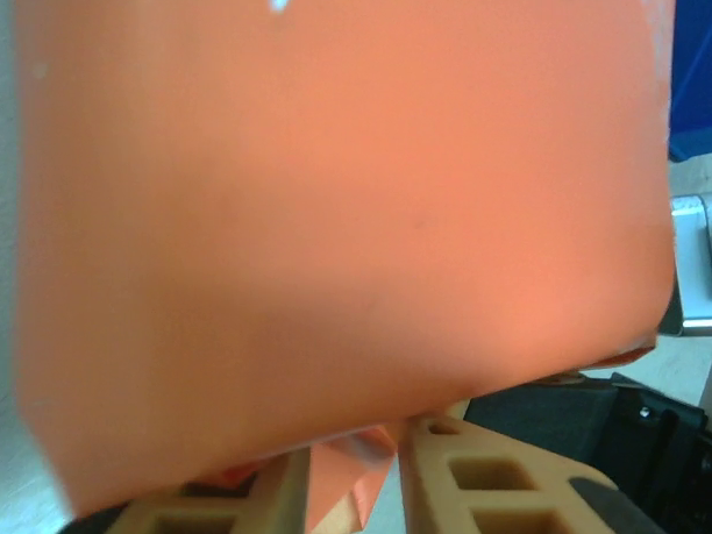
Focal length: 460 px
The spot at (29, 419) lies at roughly 9.7 centimetres from the camera.
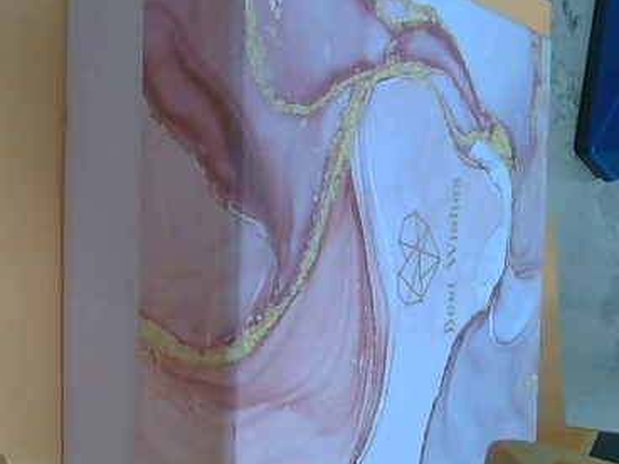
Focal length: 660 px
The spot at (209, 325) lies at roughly 12.9 centimetres from the camera.
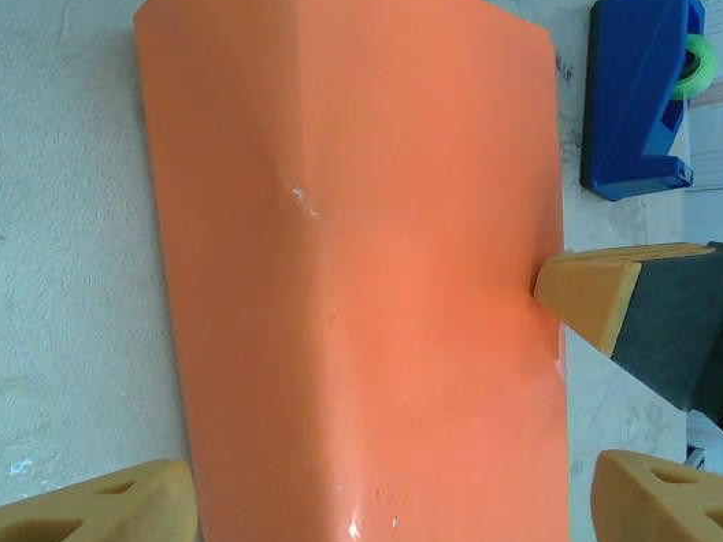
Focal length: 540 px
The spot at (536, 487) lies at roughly 21.7 centimetres from the camera.
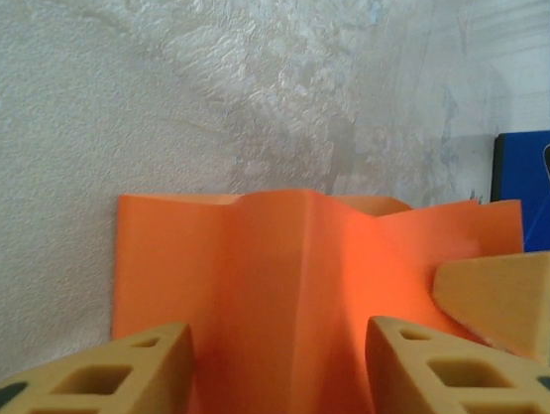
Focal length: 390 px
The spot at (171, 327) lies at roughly 8.8 centimetres from the camera.
